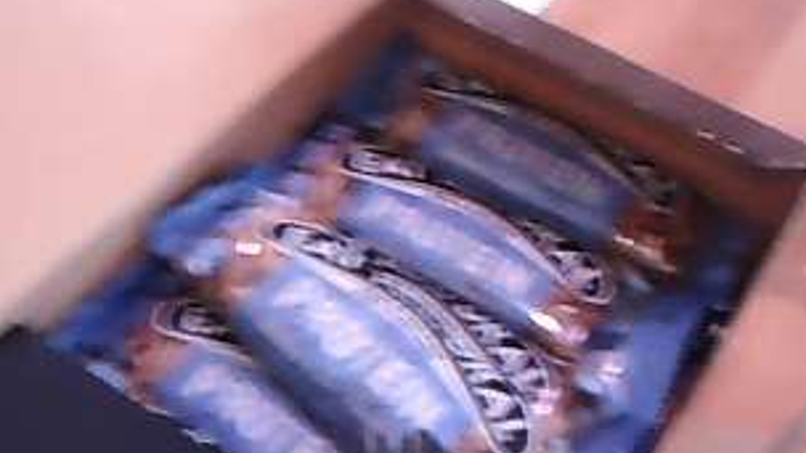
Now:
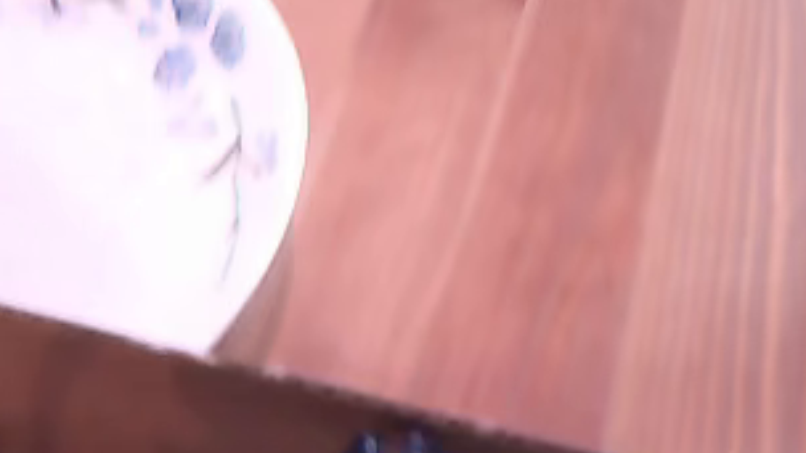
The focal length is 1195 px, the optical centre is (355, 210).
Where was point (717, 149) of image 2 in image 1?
out of view
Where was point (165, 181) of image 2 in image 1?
out of view
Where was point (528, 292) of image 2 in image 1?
hidden
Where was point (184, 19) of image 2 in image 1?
out of view
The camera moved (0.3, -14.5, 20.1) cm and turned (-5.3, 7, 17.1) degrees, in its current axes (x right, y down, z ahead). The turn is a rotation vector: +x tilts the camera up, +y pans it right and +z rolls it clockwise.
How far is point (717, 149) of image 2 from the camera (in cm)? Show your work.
Same point in image 1: out of view, so can't triangulate
Estimated depth: about 33.0 cm
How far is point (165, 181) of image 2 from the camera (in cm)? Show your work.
Same point in image 1: out of view, so can't triangulate
Estimated depth: about 31.0 cm
